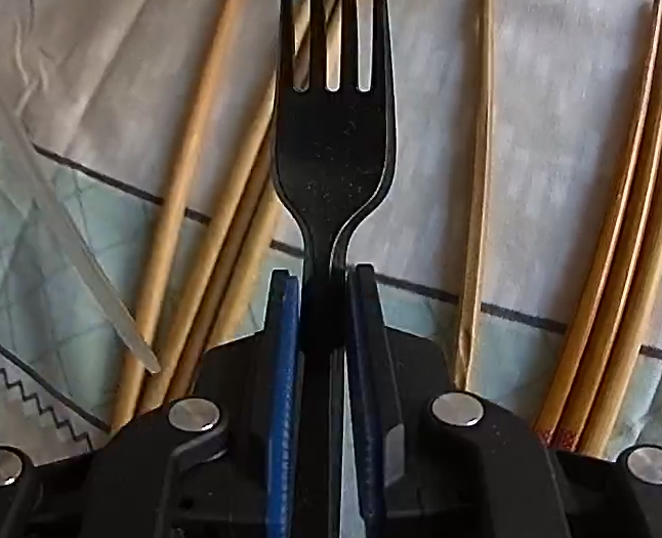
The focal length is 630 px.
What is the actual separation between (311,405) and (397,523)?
1.68 inches

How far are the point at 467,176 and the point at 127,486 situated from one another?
133 mm

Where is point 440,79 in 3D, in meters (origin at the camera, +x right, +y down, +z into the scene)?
(0.034, -0.057, 0.184)

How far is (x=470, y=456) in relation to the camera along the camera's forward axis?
0.250 feet

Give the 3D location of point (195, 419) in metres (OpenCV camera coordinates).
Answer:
(-0.018, 0.020, 0.081)

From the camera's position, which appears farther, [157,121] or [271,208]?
[157,121]

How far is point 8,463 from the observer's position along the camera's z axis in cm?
7.0

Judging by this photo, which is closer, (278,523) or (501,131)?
(278,523)

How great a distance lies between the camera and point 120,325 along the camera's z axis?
0.20m

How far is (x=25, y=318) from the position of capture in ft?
0.69

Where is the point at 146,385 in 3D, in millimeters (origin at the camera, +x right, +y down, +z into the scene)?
(-57, 38, 190)

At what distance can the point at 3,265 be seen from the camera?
221 mm

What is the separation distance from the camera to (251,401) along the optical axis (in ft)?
0.29

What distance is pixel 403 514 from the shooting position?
0.237ft

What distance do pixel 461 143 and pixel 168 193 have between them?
3.72 inches

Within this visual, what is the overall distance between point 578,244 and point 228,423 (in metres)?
0.11

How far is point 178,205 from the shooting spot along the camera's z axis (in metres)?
0.20

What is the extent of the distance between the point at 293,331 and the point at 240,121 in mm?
117

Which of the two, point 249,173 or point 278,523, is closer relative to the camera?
point 278,523

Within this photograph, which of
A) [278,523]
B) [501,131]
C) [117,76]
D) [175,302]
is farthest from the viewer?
[117,76]

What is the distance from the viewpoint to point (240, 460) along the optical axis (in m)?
0.08

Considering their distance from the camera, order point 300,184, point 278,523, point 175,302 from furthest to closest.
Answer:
1. point 175,302
2. point 300,184
3. point 278,523

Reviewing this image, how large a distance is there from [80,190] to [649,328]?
19.2cm
